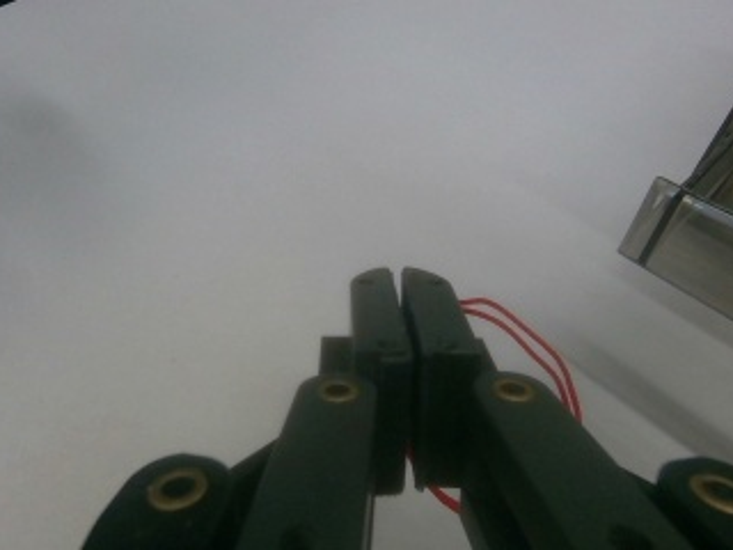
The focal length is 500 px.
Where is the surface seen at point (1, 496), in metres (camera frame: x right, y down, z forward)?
(-0.116, 0.070, 0.154)

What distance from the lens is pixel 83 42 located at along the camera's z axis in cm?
31.3

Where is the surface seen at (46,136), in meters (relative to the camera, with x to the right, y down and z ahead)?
(-0.171, -0.074, 0.259)

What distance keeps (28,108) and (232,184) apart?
0.486 feet

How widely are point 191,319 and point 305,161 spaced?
3.62 inches

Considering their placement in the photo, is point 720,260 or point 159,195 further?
point 159,195

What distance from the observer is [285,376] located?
0.561 ft

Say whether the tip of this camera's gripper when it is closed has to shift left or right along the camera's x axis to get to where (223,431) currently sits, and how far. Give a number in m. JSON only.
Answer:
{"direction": "left", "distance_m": 0.052}

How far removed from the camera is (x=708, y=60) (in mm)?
254

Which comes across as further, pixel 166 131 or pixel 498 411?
pixel 166 131

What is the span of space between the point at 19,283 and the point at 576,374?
22.0 centimetres

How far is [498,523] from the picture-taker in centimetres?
6.4

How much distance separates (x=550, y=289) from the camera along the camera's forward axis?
7.23 inches

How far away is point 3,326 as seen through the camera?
0.191m

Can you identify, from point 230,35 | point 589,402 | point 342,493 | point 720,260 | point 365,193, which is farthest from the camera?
point 230,35

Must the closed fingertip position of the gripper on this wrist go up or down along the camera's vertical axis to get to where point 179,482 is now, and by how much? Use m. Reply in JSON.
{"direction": "down", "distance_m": 0.018}

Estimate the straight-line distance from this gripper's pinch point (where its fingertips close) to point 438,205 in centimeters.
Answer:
10.8

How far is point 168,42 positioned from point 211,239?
17.1cm

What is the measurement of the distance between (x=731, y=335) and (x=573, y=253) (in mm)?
56

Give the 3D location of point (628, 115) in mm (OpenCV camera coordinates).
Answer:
(122, -74, 235)

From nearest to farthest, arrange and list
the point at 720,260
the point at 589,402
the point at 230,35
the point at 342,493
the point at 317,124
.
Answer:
1. the point at 342,493
2. the point at 720,260
3. the point at 589,402
4. the point at 317,124
5. the point at 230,35

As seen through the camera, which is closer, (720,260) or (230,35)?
(720,260)

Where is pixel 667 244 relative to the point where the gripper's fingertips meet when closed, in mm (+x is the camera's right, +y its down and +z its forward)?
(73, -14, 18)

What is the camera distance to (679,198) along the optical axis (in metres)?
0.119

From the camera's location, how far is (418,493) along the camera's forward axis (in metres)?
0.147

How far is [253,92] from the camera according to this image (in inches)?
10.54

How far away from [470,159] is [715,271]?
11.9cm
